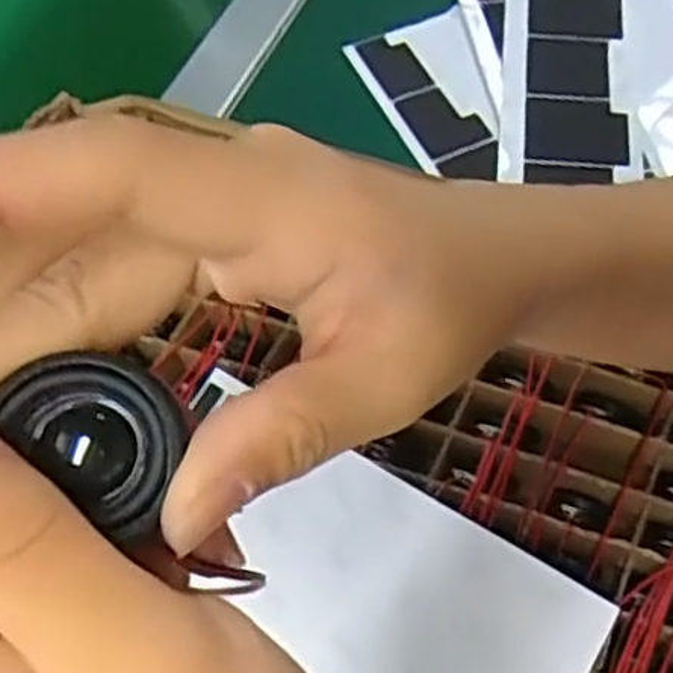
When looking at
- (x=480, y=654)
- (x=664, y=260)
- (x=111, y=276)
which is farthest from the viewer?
(x=480, y=654)

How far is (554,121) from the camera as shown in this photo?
52.7 centimetres

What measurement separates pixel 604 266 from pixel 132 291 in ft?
0.436

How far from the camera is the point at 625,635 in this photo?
334 millimetres

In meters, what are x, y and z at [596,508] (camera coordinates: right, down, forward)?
(0.109, 0.072, 0.376)

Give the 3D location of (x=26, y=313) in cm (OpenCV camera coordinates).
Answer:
(-4.8, -0.4, 16.0)

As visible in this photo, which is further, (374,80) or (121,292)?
(374,80)

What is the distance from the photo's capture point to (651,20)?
0.578 meters

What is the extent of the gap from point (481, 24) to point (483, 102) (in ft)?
0.212

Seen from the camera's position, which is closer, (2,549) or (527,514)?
(2,549)

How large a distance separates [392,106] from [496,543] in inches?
11.63

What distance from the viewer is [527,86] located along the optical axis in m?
0.539

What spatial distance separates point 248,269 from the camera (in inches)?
6.46

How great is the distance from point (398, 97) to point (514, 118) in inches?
2.79

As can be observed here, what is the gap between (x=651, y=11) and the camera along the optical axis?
58.3 centimetres

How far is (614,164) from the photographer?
50.6 cm

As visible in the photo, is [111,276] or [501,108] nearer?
[111,276]

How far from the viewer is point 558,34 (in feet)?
1.870

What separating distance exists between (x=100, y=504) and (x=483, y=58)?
18.13 inches

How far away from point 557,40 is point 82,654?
0.516 metres

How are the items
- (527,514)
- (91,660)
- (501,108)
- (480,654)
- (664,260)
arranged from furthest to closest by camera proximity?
(501,108)
(527,514)
(480,654)
(664,260)
(91,660)

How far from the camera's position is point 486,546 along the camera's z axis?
13.48 inches

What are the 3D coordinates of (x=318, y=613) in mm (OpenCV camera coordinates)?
(-5, 98, 337)
